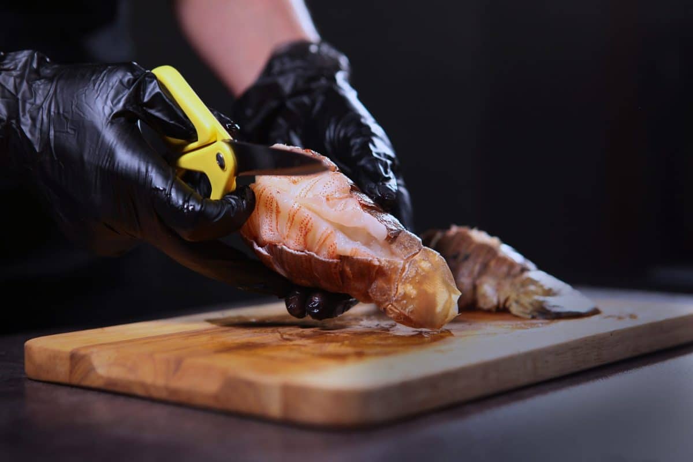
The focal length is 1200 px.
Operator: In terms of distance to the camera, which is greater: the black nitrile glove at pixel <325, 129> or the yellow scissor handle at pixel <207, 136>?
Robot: The black nitrile glove
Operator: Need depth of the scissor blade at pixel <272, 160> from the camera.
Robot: 29.3in
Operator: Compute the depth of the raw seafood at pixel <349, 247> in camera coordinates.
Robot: 30.4in
